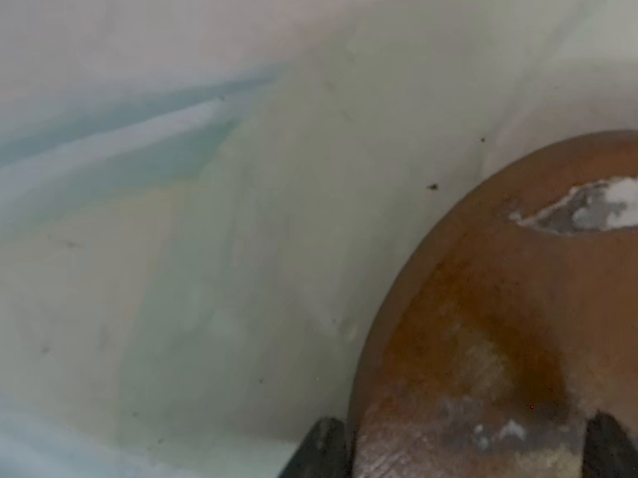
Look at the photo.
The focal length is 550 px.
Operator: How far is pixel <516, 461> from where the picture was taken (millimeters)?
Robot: 101 millimeters
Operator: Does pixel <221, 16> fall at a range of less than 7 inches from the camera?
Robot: Yes
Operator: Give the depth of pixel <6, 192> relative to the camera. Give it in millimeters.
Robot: 98 millimeters
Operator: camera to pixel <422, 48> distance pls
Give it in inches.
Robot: 3.6 inches
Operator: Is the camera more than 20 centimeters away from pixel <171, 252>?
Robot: No
